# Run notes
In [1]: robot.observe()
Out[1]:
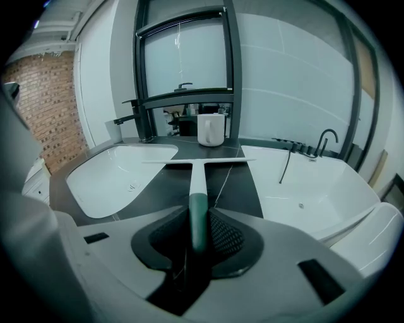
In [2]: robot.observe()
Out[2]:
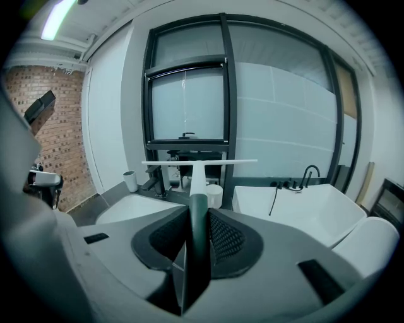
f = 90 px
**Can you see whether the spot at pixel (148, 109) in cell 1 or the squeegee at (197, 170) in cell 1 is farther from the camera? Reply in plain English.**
The more distant is the spot at pixel (148, 109) in cell 1.

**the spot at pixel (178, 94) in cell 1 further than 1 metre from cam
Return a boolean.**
false

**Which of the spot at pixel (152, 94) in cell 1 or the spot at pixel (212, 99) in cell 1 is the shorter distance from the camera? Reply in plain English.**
It's the spot at pixel (212, 99) in cell 1.

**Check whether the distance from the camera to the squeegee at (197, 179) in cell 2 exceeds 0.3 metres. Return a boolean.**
false

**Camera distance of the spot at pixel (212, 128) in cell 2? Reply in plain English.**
It's 0.896 metres away.

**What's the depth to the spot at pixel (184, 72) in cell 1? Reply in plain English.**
The spot at pixel (184, 72) in cell 1 sits about 0.645 metres away.

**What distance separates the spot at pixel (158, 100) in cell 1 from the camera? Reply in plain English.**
I'd say 0.755 metres.

